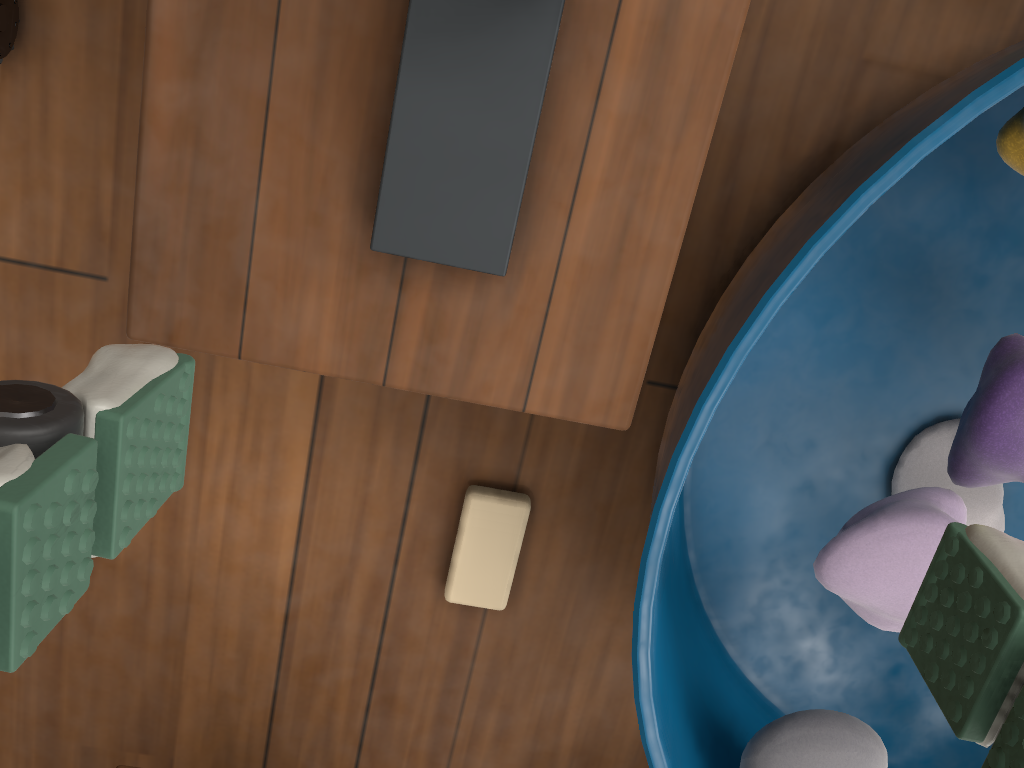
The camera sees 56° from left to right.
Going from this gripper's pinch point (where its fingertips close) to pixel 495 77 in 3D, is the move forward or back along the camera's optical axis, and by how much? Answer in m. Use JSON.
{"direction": "forward", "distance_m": 0.620}

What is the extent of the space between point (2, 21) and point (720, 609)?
1.17 m

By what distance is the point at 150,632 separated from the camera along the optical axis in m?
1.39

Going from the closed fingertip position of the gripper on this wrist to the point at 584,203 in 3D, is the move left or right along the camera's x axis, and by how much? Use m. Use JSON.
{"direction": "right", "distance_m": 0.059}

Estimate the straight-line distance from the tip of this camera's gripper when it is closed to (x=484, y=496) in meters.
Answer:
1.15

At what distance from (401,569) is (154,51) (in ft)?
2.59

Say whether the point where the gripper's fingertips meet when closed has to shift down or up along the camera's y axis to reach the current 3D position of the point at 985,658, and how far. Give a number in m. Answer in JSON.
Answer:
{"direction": "down", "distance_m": 0.019}

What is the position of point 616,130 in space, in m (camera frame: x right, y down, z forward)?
(0.093, -0.225, 0.845)

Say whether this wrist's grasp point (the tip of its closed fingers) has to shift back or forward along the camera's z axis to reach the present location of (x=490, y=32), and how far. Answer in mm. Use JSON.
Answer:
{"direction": "forward", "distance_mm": 607}

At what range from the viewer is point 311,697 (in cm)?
144.2

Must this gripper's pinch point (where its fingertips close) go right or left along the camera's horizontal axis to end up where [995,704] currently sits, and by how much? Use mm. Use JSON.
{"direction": "right", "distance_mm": 58}

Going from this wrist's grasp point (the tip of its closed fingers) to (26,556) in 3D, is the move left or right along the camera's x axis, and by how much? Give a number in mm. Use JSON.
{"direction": "left", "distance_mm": 59}

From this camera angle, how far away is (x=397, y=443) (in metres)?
1.29

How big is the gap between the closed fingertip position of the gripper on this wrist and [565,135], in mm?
738

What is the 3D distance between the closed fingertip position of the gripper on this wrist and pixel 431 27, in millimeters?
679

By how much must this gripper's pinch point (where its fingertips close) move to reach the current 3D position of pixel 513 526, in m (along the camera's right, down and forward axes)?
(-0.005, 0.176, 1.150)

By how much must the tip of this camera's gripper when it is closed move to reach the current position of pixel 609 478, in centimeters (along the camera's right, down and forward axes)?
(12.7, 11.2, 116.5)

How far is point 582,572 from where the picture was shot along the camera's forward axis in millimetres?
1370

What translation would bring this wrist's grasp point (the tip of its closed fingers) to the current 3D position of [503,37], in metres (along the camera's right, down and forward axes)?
(-0.014, -0.293, 0.609)

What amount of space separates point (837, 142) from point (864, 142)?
0.14 m
